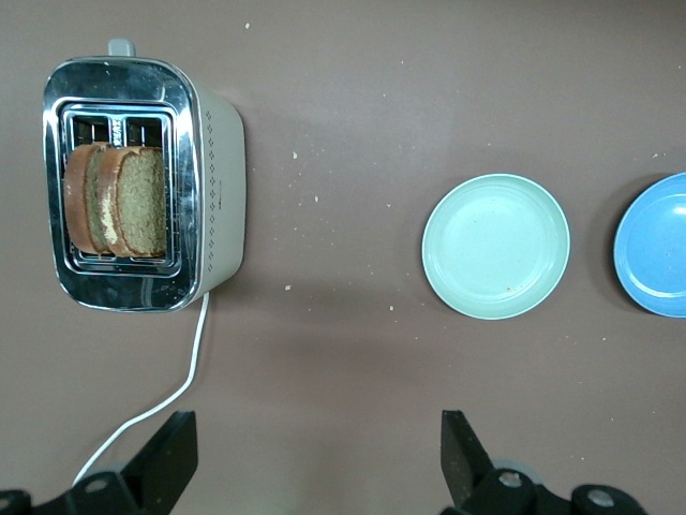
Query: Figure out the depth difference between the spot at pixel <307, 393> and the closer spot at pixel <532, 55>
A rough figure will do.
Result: 0.09 meters.
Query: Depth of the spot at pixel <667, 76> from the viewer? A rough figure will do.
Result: 0.53 meters.
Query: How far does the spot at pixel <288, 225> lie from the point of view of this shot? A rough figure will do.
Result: 0.58 meters.
